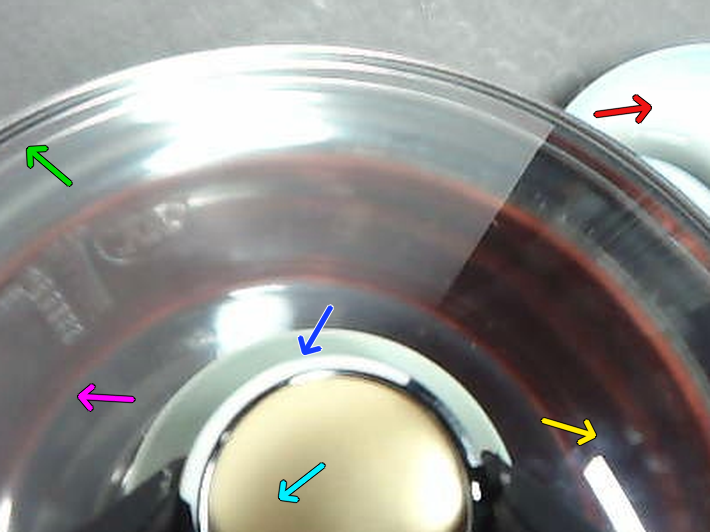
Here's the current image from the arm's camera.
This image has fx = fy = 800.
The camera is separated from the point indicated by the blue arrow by 5.2 in.
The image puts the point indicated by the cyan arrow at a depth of 4.2 in.
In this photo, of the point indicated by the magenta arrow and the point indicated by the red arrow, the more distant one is the point indicated by the red arrow.
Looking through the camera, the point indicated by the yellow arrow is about 7.3 in away.
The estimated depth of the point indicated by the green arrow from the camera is 7.0 in.
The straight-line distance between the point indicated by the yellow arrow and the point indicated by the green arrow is 5.6 in.
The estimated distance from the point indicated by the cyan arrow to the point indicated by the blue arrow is 1.2 in.
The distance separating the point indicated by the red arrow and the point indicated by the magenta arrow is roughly 11.8 in.
